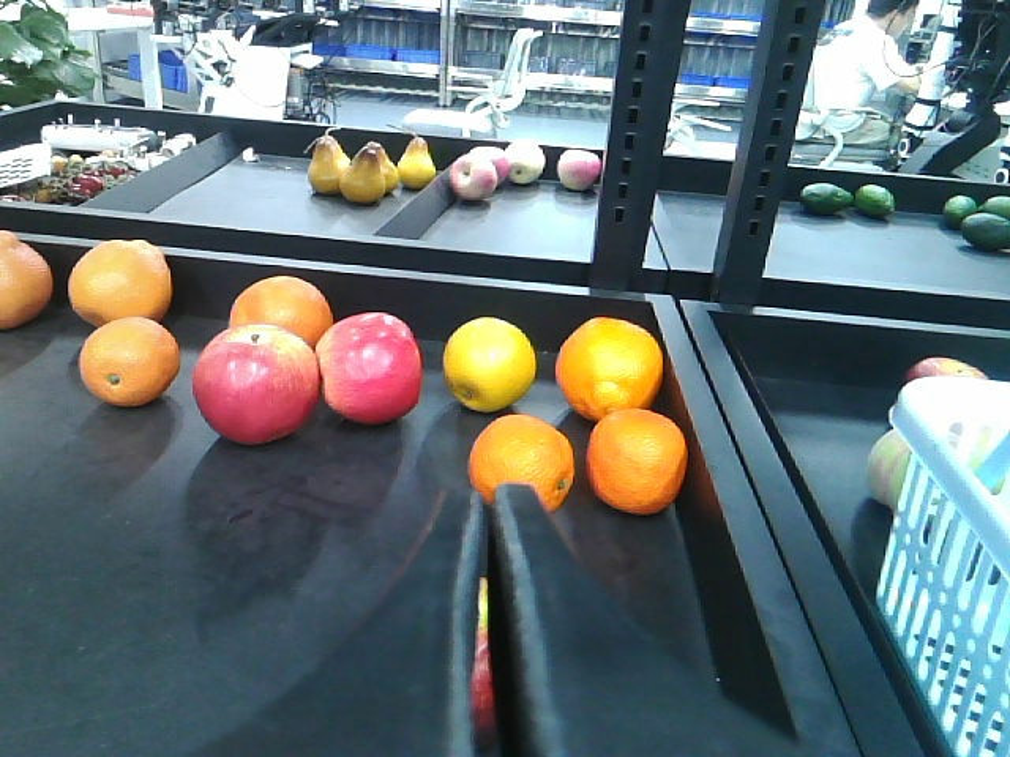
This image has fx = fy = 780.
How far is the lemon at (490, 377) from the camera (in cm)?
69.0
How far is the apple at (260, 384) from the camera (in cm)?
58.2
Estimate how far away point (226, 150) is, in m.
1.554
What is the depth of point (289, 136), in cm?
160.6
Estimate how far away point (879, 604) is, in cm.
49.1
